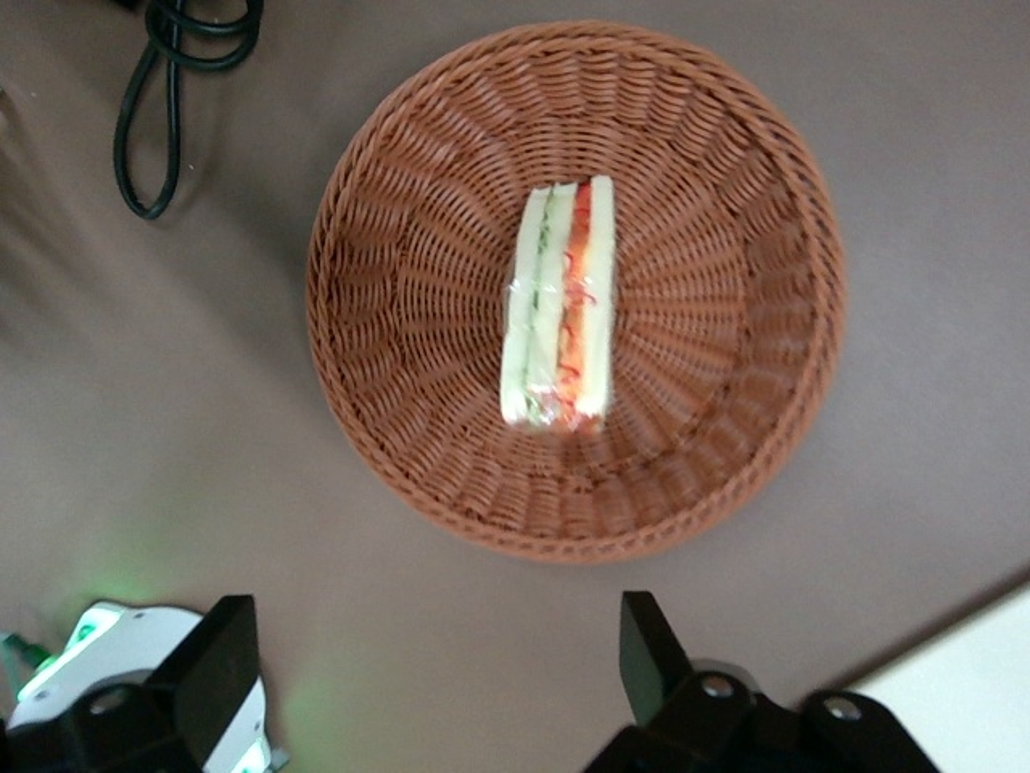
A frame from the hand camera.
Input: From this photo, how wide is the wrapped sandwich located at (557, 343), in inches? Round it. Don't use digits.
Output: Two inches
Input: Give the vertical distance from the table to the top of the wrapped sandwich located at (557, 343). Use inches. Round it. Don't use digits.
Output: Five inches
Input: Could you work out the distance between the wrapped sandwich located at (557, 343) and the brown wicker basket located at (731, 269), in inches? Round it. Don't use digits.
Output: Five inches
